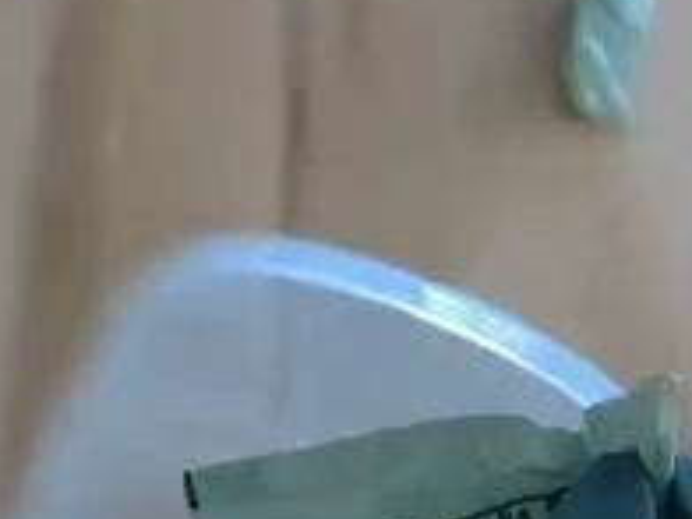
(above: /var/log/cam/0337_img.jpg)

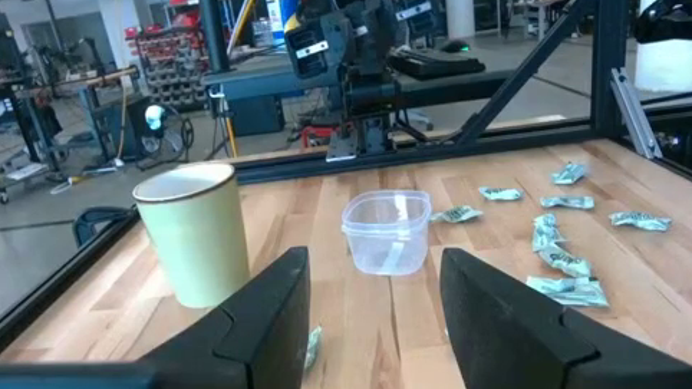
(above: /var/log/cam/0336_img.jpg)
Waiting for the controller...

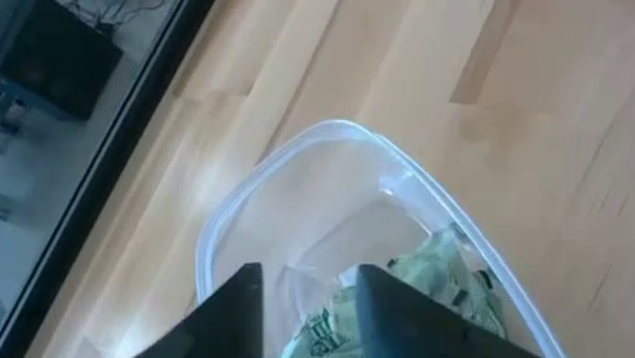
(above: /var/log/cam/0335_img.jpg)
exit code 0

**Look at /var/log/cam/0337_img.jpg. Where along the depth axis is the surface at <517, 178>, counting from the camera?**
Around 9.7 inches

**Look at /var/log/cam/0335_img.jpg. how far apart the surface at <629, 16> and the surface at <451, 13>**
Around 2.8 inches

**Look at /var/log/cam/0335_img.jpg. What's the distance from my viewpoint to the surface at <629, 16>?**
Around 7.2 inches

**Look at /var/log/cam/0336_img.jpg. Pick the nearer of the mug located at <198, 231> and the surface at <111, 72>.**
The mug located at <198, 231>

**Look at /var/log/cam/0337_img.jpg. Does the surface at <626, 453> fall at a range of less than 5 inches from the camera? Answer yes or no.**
Yes

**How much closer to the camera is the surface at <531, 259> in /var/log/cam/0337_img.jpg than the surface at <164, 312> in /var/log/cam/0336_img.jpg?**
7.0 inches

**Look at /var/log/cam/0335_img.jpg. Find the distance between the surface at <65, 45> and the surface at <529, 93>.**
Around 97.5 inches

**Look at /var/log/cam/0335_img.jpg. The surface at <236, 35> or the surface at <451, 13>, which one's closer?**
The surface at <451, 13>

